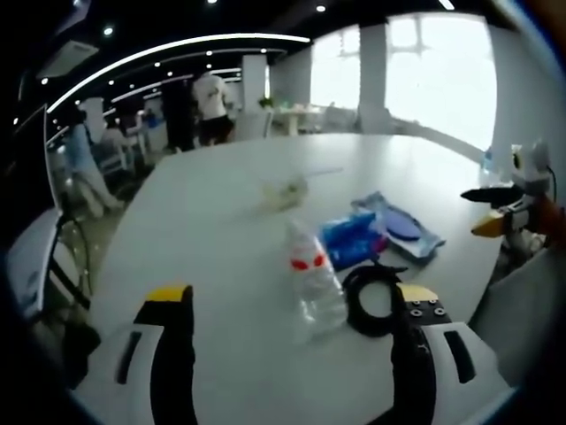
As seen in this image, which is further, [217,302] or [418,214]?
[418,214]

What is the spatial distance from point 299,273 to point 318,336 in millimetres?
84

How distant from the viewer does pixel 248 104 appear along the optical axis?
194.19 inches

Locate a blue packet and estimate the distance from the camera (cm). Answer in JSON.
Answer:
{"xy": [354, 239], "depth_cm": 31.1}

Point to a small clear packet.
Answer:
[285,190]

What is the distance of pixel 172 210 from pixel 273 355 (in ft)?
1.346

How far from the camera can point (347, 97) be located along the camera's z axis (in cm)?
305.8

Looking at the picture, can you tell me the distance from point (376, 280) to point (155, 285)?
35.0 centimetres

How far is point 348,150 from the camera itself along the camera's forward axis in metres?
0.850

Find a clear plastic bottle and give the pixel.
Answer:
[309, 279]

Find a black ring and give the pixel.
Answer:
(376,301)

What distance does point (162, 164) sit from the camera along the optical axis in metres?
0.763

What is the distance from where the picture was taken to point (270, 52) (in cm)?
435.3

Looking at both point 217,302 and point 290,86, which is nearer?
point 217,302

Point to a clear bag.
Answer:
[398,226]

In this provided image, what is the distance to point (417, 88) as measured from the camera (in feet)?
5.544

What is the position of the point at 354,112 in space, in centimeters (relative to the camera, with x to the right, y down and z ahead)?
(94.9, -142.8, 243.6)

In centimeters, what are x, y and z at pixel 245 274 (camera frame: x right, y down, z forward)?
(-6.8, 10.1, 26.5)

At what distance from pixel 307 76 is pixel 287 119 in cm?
151.6

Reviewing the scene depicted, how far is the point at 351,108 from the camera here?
2490 mm

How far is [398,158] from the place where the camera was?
0.815 meters

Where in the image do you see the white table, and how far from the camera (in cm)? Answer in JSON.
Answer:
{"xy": [203, 221], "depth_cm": 37.7}

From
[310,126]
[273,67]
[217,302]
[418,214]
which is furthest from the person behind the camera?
[273,67]
